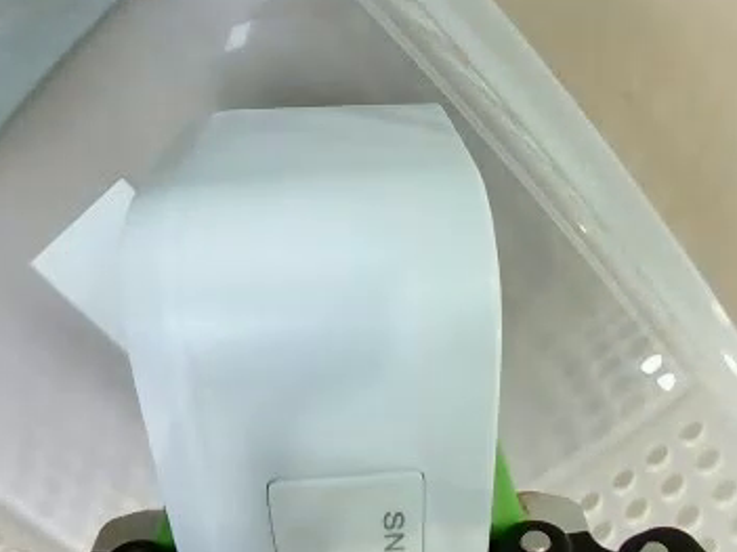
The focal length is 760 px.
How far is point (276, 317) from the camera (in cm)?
8.7
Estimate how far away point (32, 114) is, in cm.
16.8
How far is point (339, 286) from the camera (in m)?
0.086
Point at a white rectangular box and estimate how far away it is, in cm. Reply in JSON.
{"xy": [303, 324], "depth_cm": 8.7}
